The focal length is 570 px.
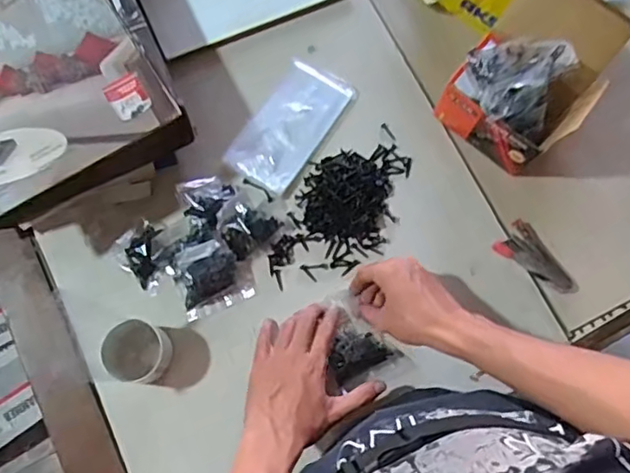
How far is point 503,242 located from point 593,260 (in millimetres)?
105

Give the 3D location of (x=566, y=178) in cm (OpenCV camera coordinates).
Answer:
(29.2, -6.7, 66.6)

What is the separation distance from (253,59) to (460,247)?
0.332m

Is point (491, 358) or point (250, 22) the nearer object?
point (491, 358)

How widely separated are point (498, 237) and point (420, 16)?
0.293 meters

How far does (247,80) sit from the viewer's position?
68.5cm

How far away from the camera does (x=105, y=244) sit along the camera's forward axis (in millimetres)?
626

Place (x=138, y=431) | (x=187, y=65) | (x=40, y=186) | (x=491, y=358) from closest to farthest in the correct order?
(x=491, y=358)
(x=40, y=186)
(x=138, y=431)
(x=187, y=65)

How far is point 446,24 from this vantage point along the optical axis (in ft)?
2.323

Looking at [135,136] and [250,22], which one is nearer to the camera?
[135,136]

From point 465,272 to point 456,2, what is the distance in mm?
328

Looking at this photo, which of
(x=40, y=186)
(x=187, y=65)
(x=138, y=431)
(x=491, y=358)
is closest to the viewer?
(x=491, y=358)

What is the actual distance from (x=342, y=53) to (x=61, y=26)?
1.028ft

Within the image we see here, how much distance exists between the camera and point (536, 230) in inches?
25.44

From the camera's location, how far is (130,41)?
567 millimetres

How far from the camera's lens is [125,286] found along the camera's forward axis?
0.618 meters

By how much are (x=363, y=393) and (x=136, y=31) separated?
426 millimetres

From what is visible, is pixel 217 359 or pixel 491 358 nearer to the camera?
pixel 491 358

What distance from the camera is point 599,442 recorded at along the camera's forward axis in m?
0.317

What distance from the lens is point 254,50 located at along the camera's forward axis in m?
0.699

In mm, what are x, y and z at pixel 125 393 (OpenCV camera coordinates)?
(-196, 163, 594)

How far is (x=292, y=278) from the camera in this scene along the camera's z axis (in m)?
0.629

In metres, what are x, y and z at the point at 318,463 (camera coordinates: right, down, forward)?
(0.003, 0.165, 0.417)
